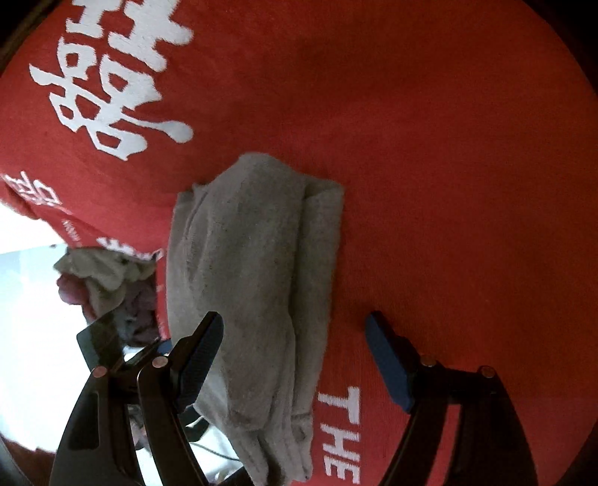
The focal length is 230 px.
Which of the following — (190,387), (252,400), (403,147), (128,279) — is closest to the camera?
(190,387)

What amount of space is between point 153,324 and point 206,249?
1.102m

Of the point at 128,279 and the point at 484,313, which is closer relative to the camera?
the point at 484,313

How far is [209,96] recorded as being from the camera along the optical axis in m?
0.135

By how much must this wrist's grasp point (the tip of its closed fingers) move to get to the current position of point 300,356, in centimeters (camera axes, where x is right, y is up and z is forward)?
(0.4, -3.0, 1.2)

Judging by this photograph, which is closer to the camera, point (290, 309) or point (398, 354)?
point (398, 354)

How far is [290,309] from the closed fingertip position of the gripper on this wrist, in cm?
1.7

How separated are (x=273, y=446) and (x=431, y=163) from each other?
0.730 feet

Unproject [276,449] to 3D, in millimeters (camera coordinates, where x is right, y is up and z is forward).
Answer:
(-13, -157, 136)

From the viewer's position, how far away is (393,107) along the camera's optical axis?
0.107 m

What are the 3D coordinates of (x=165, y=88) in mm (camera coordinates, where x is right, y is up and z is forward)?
(-96, 124, 117)

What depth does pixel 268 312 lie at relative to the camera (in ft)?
0.446

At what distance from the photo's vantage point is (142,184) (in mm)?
263

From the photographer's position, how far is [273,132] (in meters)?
0.172

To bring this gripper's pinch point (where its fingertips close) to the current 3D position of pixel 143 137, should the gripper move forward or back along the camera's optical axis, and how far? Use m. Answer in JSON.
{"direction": "forward", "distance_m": 0.040}

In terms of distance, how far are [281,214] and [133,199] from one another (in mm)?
318

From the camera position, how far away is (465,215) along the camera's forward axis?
8.7 centimetres

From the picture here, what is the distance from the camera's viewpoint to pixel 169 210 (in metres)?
0.364

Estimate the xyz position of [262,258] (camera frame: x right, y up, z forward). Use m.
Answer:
(-0.018, -0.002, 0.137)

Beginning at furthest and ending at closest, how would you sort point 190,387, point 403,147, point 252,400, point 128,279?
point 128,279, point 252,400, point 403,147, point 190,387

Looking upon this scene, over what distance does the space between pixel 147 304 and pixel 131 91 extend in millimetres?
1044

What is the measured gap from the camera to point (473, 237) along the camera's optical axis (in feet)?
0.277

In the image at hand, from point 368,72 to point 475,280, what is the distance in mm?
135

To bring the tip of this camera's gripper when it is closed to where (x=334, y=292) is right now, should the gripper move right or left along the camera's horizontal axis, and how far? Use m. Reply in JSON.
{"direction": "right", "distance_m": 0.024}

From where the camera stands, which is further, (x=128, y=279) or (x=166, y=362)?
(x=128, y=279)

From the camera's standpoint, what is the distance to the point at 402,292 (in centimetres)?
10.9

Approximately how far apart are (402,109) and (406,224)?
6.9 cm
